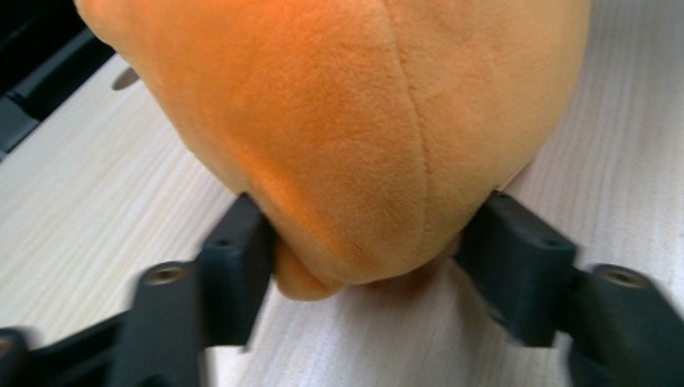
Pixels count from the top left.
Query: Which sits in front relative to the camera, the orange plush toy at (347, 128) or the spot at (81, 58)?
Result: the orange plush toy at (347, 128)
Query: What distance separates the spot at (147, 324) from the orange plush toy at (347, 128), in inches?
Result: 2 inches
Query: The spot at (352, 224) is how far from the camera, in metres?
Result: 0.07 metres
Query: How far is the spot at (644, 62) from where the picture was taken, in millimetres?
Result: 133 millimetres
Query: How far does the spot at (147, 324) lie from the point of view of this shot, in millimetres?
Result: 51 millimetres
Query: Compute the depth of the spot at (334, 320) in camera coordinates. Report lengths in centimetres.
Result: 12 centimetres
